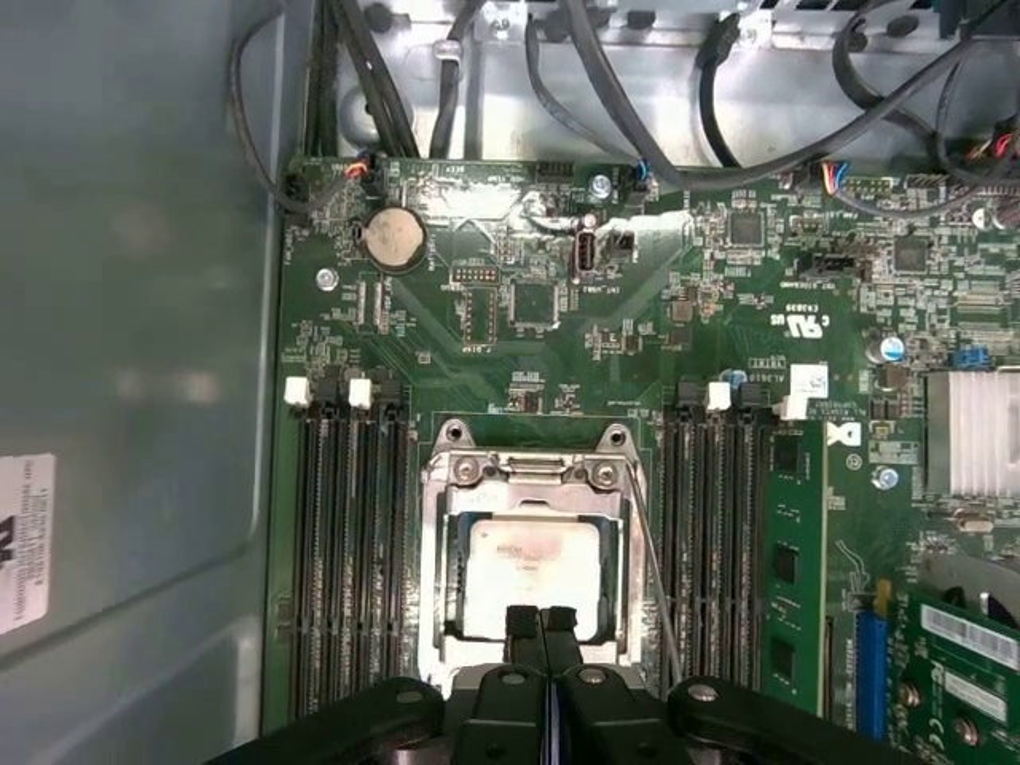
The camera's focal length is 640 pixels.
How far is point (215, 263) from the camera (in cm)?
17.8
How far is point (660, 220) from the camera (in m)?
0.221
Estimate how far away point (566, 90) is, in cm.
23.8
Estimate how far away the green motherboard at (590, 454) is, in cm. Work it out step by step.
Real size ~ 22.6 cm
Endpoints: (274, 439), (930, 471)
Size in the image = sqrt((930 - 274)**2 + (471 - 439)**2) = 657 px
Depth = focal length * real size / size in the image = 640 * 22.6 / 657 = 22.0 cm
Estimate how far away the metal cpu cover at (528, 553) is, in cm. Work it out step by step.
Real size ~ 7.4 cm
Endpoints: (422, 551), (642, 557)
Size in the image = sqrt((642 - 422)**2 + (557 - 551)**2) = 220 px
Depth = focal length * real size / size in the image = 640 * 7.4 / 220 = 21.5 cm
